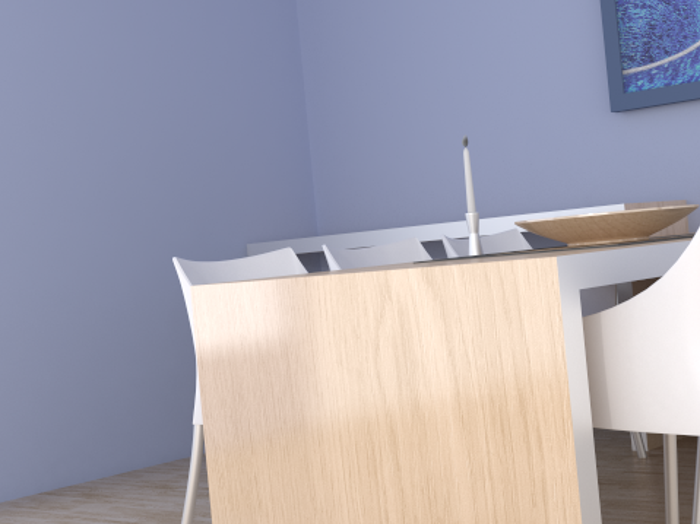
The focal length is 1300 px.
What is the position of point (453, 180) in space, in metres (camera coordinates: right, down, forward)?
(0.43, -0.34, 5.41)

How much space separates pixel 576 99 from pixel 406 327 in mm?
2607

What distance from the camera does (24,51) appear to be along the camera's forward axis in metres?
4.77

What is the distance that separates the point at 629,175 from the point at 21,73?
7.53 ft

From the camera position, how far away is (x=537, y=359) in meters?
2.43

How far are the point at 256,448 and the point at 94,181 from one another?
7.58 feet

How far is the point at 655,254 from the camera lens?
2671 millimetres

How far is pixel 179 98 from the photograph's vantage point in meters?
5.34

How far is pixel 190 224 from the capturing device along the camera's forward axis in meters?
5.34

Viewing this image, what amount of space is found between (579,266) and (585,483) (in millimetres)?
404

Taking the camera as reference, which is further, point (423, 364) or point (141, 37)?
point (141, 37)

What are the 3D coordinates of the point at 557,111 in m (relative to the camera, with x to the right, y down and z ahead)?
(0.81, -0.59, 5.06)

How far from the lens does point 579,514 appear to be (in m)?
2.39

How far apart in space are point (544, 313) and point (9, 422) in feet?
9.06

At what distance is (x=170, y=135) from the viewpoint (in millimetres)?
5287

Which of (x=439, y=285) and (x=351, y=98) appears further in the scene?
(x=351, y=98)

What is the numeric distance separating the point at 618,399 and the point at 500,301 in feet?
0.98

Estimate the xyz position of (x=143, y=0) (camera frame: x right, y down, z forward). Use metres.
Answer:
(-0.83, -1.06, 5.23)

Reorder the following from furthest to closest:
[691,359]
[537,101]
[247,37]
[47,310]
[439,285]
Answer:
[247,37], [537,101], [47,310], [439,285], [691,359]

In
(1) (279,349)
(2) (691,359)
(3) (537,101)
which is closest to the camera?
(2) (691,359)

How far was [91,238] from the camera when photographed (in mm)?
4953

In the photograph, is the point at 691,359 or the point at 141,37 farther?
the point at 141,37

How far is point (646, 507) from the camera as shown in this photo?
11.5 feet
